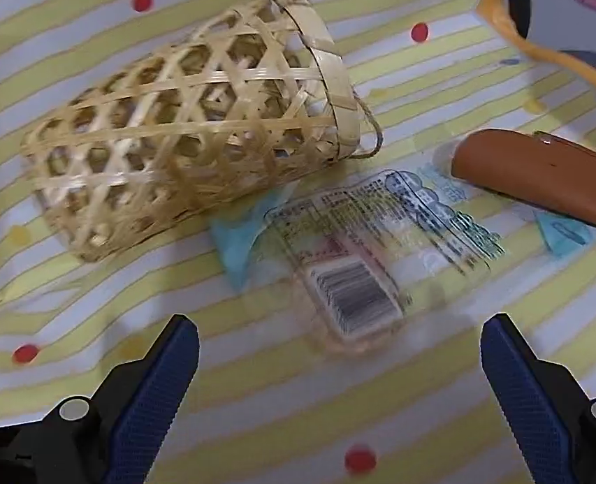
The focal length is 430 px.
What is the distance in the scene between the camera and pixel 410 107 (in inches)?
9.18

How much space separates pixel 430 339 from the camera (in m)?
0.146

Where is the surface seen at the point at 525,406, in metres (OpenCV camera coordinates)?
(0.048, 0.037, 0.079)

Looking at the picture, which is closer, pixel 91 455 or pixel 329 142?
pixel 91 455

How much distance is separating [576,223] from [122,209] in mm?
190

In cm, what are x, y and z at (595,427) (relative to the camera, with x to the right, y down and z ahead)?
(5.5, 3.7, 6.1)

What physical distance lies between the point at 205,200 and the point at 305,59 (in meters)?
0.068

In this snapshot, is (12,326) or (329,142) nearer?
(329,142)

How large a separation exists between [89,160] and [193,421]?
10.0 cm

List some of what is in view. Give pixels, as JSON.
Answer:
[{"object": "clear packet", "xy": [369, 249]}]

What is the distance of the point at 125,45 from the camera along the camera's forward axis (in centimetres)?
17.6

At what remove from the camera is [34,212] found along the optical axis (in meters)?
0.213

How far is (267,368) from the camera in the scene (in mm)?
146

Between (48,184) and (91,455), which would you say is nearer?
(91,455)

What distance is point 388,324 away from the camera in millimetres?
150

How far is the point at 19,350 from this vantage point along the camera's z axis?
17.5 cm

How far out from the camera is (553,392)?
0.244ft

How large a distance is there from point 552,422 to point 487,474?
59mm
